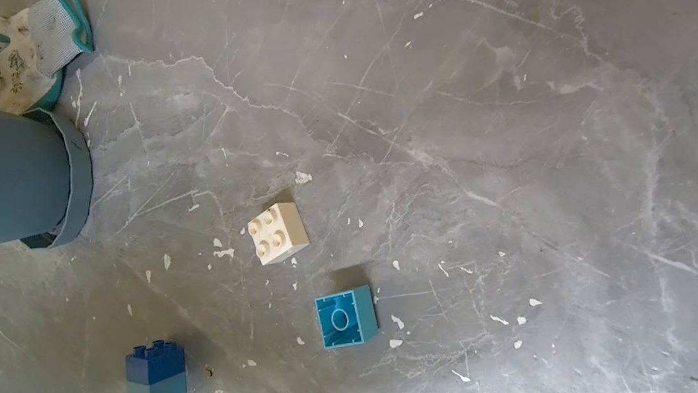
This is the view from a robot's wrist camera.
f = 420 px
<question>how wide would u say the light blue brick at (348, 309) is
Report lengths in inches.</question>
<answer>1.5 inches</answer>
